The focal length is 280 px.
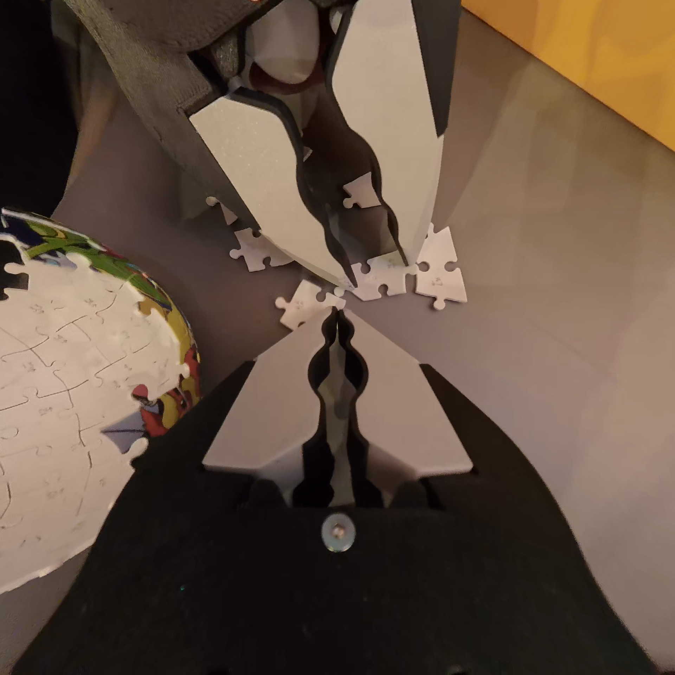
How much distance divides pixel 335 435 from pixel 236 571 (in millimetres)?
110

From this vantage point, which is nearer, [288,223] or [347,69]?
[347,69]

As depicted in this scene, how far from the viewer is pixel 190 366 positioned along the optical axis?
116 mm

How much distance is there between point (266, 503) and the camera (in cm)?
5.7

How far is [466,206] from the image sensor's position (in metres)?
0.15

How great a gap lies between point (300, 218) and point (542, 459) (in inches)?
6.18

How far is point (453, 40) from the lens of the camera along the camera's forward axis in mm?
80

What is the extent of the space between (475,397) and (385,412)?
0.286 feet

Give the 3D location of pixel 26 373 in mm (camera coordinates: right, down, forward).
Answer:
(-164, 19, 150)

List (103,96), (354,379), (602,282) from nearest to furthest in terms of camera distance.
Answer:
(354,379) → (602,282) → (103,96)

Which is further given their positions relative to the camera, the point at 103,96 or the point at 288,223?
the point at 103,96

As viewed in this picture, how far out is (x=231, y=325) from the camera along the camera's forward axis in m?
0.17

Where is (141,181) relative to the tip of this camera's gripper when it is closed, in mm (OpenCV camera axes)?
(-130, -88, 34)

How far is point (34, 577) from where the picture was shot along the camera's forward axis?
9.3cm

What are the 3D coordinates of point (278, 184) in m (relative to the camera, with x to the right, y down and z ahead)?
(-0.022, -0.057, 0.105)

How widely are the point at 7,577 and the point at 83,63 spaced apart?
317 mm

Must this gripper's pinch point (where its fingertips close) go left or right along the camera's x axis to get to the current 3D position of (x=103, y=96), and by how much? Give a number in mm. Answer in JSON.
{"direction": "left", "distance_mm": 166}

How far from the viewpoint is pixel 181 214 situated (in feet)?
0.59

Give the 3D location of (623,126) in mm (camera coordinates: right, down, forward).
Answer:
(145, -107, 144)

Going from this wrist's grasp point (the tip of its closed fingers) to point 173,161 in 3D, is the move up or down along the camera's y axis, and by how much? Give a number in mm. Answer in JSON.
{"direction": "up", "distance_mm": 100}

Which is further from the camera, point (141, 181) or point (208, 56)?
point (141, 181)

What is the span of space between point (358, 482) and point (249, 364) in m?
0.09

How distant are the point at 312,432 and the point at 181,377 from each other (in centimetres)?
6.5

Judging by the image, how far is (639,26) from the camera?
11.5 cm

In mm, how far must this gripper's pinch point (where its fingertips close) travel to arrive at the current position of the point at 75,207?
198

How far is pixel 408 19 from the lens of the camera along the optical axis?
0.252 feet

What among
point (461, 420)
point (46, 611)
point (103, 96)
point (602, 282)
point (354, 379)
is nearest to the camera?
point (461, 420)
